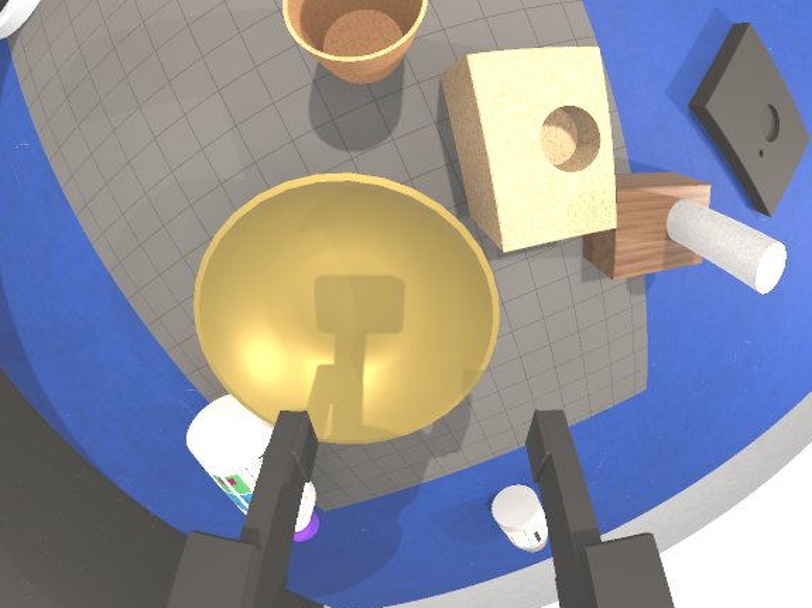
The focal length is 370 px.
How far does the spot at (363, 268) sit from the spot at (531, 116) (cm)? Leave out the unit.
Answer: 11
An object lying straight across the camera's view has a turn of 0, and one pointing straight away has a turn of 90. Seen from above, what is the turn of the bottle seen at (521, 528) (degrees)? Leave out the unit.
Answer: 65
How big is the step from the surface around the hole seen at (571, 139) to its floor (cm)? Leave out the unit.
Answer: 2
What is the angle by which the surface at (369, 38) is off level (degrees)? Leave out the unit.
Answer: 0
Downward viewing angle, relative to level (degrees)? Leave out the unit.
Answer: 62
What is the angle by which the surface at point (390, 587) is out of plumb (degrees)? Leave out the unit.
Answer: 90
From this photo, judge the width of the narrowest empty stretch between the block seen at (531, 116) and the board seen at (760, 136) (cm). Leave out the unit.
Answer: 10
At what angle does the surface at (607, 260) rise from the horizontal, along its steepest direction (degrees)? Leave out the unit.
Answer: 88
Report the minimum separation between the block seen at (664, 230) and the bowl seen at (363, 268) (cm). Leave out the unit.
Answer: 6
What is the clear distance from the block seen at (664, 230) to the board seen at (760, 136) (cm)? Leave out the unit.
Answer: 4
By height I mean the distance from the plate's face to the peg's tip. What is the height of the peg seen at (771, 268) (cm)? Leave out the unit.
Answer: 6
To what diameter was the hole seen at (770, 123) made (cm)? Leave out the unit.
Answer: 3
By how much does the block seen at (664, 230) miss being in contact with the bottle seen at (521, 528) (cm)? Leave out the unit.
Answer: 21
